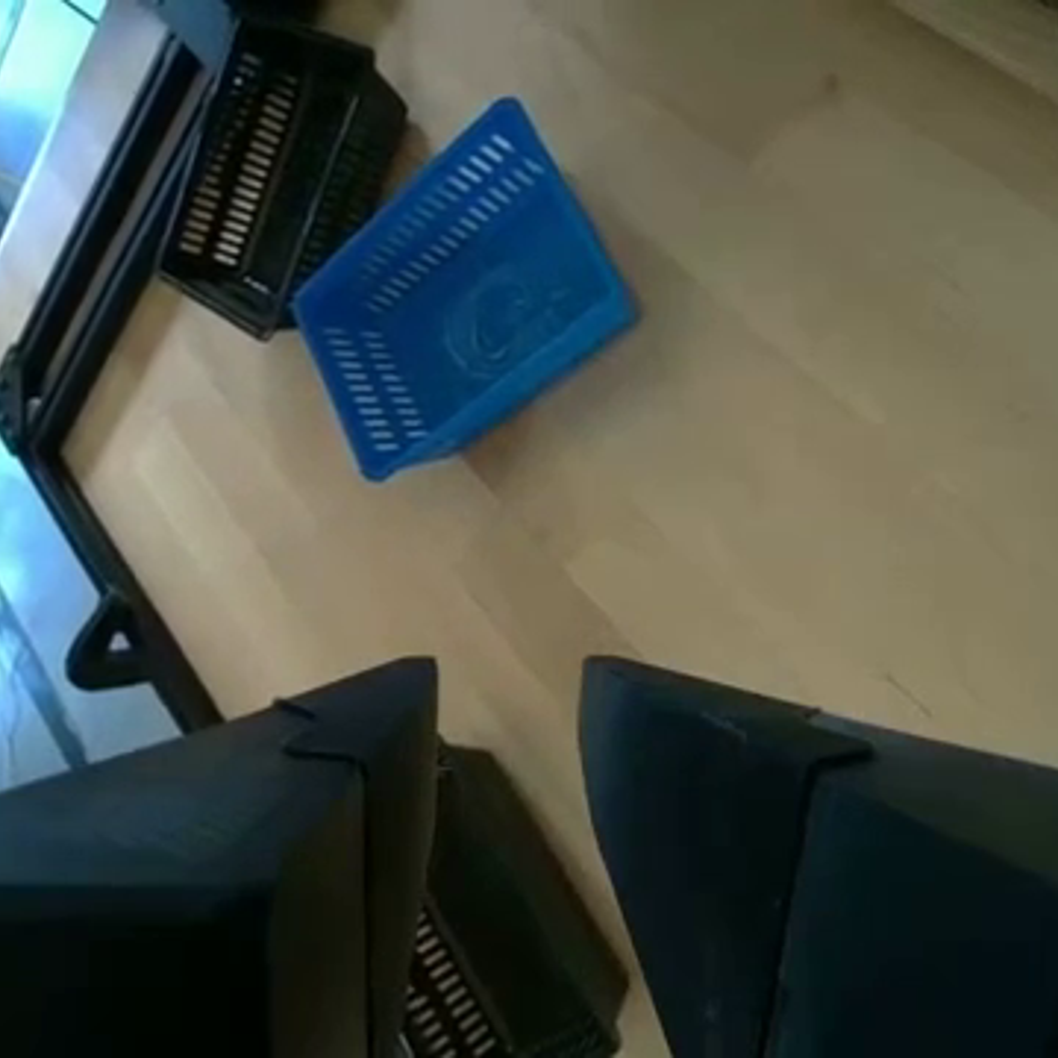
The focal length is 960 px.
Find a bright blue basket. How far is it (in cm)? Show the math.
Location: (465, 298)
Edges: (384, 210), (522, 400)
Size in the image = sqrt((522 - 384)^2 + (400 - 210)^2) = 235 px
Real size ≈ 11.8 cm
Distance = focal length * real size / size in the image = 960 * 11.8 / 235 = 48.2 cm
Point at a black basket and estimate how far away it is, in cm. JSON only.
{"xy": [289, 166], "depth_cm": 57.3}
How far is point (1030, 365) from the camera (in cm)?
34.4
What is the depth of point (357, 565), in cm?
55.6
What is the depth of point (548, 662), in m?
0.471
